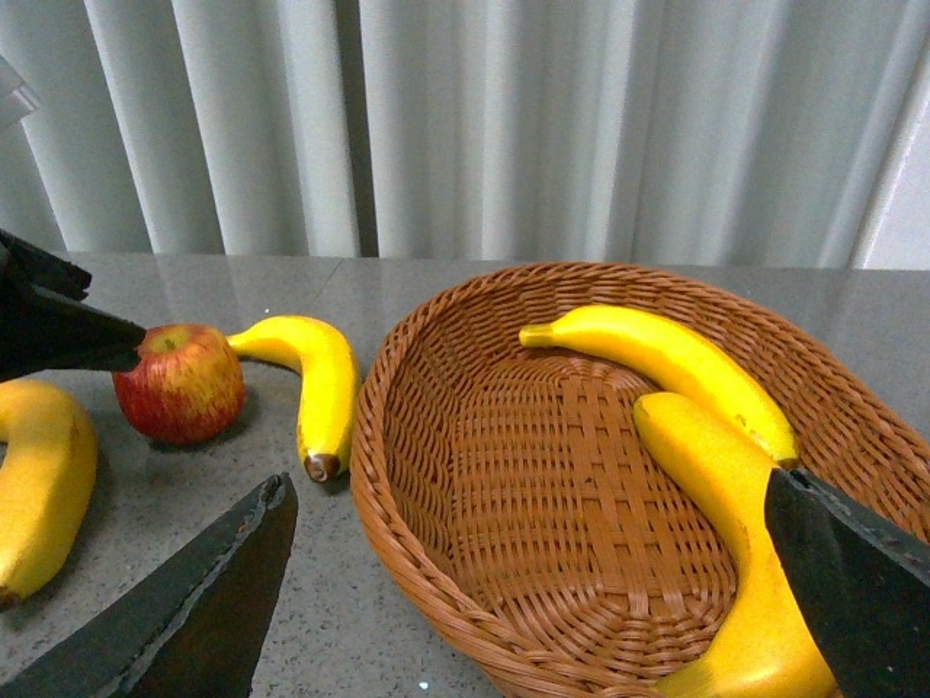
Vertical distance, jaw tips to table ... 0.159 m.
